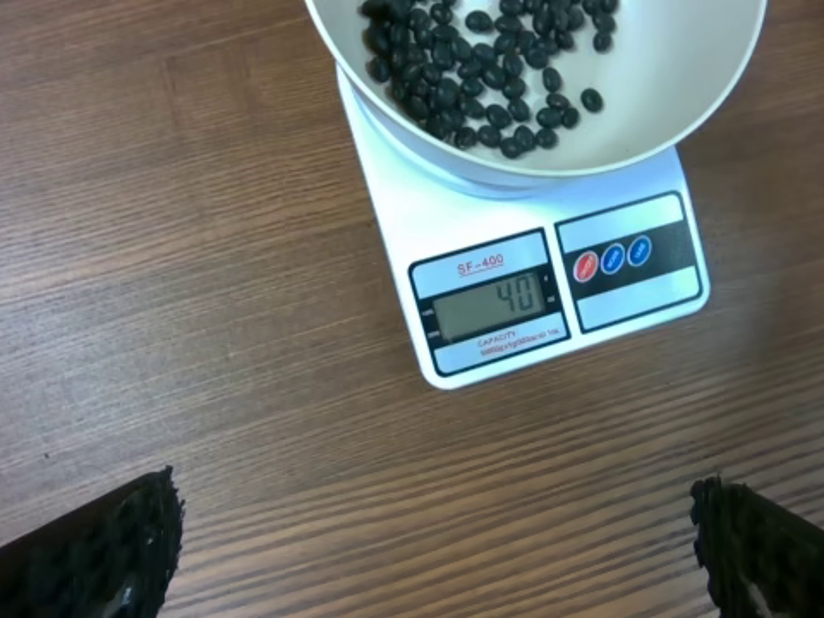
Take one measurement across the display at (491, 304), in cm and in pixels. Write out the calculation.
Physical size ≈ 5.1 cm
Edge pixels: (437, 322), (539, 290)
Size in the image = √((539 - 437)² + (322 - 290)²) = 107 px
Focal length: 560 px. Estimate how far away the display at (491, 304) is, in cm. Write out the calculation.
Depth = focal length × physical size / size in the image = 560 × 5.1 / 107 = 26.7 cm
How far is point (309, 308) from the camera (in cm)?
27.2
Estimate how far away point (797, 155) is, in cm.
31.0
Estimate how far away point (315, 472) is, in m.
0.267
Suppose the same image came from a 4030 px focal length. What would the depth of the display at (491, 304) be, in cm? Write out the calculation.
Depth = focal length × physical size / size in the image = 4030 × 5.1 / 107 = 192.1 cm
